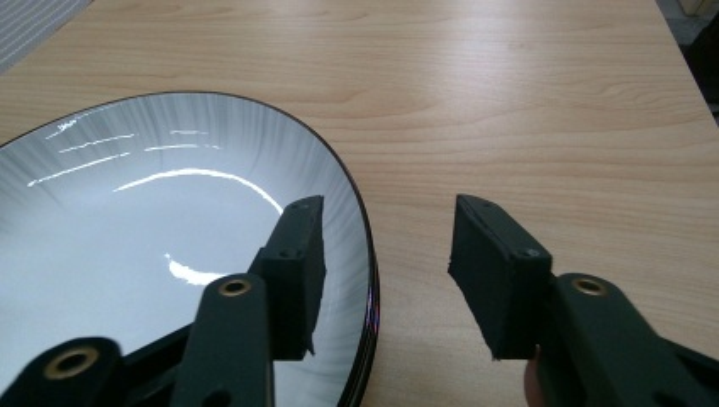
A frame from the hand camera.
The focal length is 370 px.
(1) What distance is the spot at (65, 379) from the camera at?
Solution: 50 millimetres
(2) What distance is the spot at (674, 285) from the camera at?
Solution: 151 millimetres
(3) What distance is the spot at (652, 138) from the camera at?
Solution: 198 millimetres
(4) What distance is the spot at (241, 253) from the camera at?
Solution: 154 millimetres
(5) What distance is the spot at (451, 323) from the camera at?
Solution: 148 millimetres
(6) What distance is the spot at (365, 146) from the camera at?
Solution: 208 millimetres
